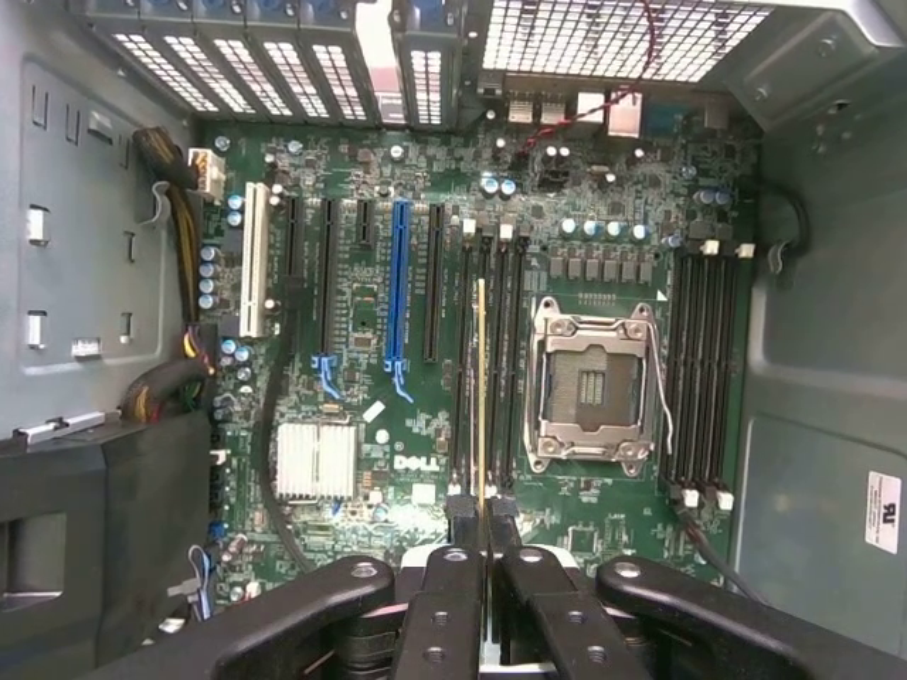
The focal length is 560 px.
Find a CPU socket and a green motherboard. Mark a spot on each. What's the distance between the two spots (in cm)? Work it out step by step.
CPU socket: at (590, 386), depth ≈ 32.6 cm
Green motherboard: at (571, 220), depth ≈ 32.2 cm
Gap in the image plane ≈ 9.7 cm
Depth gap = 32.6 − 32.2 = 0.4 cm
Total distance = √(gap in the image plane² + depth gap²) = √(9.7² + 0.4²) = 9.7 cm
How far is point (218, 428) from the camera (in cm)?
32.6
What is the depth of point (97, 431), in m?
0.23
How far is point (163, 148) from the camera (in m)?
0.26
